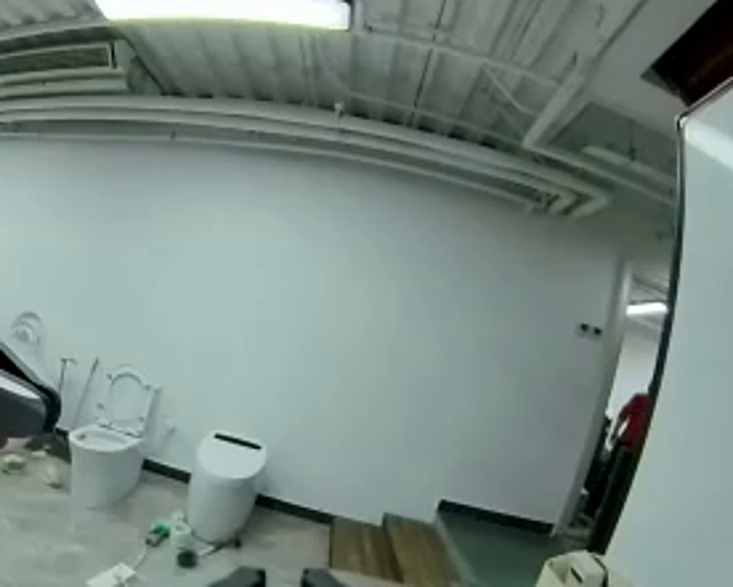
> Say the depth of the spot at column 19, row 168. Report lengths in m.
2.73 m
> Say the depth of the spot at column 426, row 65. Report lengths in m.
2.31 m
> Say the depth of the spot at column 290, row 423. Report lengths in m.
2.57 m
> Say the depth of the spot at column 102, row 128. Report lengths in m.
2.79 m
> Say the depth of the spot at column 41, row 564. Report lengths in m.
1.07 m
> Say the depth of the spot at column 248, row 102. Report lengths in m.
2.43 m
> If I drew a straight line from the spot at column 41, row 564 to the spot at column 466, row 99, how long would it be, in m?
3.41 m
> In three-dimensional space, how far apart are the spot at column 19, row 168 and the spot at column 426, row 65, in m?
3.36 m
